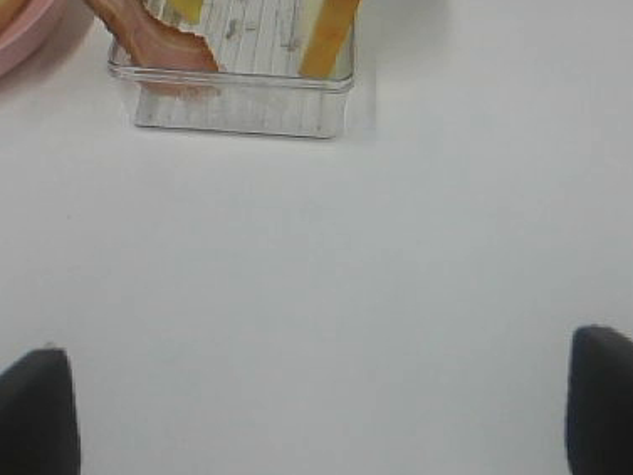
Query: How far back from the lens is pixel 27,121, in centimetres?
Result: Close to 47.4 cm.
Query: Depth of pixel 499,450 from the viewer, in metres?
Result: It's about 0.367 m away.
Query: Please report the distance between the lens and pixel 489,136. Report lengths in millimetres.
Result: That's 477 mm.
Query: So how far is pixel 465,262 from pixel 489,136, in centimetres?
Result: Estimated: 9.1 cm.
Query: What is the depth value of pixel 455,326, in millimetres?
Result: The depth is 403 mm.
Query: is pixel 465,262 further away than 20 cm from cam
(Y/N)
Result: Y
